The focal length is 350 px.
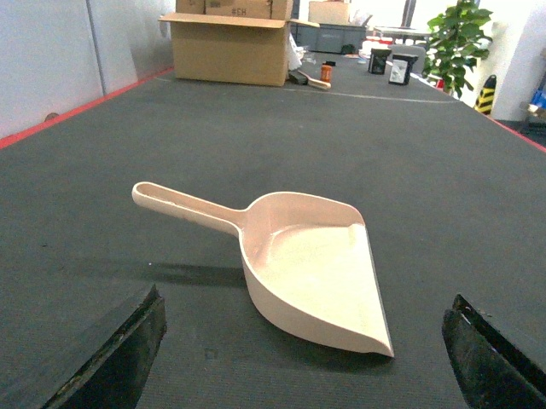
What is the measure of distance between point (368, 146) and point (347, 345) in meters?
0.645

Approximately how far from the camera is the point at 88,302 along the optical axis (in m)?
0.364

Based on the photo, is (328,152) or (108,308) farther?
(328,152)

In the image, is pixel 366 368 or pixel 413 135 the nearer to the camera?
pixel 366 368

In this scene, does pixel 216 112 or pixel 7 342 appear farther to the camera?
pixel 216 112

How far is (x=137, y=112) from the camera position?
3.253ft

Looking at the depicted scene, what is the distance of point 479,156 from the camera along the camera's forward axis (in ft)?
2.821

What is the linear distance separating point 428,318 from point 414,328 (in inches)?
1.02

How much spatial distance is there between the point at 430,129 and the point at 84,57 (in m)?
1.064

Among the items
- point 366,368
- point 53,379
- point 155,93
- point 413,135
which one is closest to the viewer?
point 53,379

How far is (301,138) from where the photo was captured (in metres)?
0.882

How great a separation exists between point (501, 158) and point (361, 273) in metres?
0.656

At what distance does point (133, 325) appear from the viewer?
83 mm

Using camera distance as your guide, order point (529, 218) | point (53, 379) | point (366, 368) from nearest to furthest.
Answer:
point (53, 379) < point (366, 368) < point (529, 218)

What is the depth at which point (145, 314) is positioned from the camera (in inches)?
3.49

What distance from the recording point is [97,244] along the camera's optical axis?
0.450 meters

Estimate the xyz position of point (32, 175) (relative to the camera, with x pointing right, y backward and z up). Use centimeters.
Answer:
(-45.0, -61.9, 6.6)

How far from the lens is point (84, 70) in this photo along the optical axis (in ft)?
3.363

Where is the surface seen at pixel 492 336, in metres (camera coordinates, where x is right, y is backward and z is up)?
(0.050, -0.080, -0.030)

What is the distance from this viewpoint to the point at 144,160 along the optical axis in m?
0.703

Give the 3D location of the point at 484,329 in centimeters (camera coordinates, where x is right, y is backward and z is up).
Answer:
(5.0, -8.3, -2.9)

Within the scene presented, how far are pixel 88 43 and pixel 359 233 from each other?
102.8 centimetres

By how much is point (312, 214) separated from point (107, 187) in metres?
0.362
